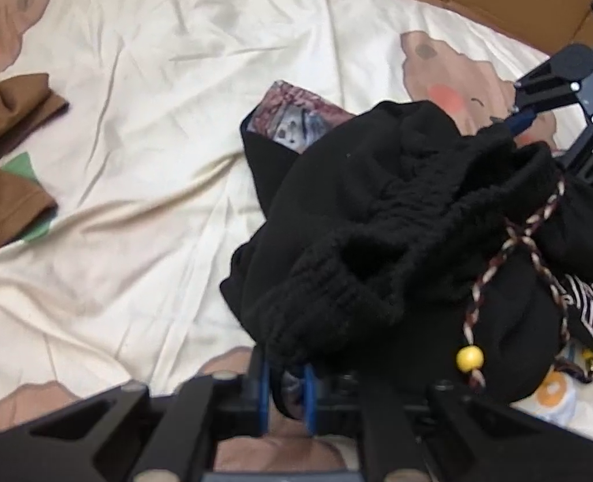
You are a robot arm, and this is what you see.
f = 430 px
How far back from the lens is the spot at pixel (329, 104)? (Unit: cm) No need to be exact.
It's 30 centimetres away.

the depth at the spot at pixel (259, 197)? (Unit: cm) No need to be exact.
I'd say 27 centimetres.

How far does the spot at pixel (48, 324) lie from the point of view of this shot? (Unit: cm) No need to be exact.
It's roughly 21 centimetres from the lens.

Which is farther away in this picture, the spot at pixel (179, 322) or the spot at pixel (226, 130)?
It's the spot at pixel (226, 130).

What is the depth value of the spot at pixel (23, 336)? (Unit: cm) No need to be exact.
Depth: 20 centimetres.

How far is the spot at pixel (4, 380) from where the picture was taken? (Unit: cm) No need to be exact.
19 centimetres, roughly.

